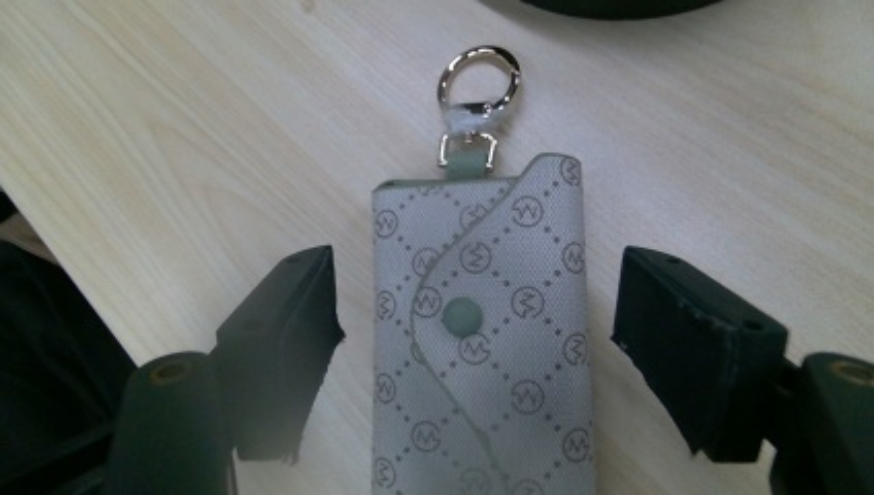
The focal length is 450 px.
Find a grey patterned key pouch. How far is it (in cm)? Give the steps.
Pixel: (483, 388)
Opposite edges: (378, 321), (584, 321)
Size in pixels = 584 - 378 = 206 px
True size ≈ 5.8 cm
Distance from the camera = focal length * true size / size in pixels = 450 * 5.8 / 206 = 12.7 cm
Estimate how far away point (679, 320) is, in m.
0.077
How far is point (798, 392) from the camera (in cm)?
6.3
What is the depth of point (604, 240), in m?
0.140
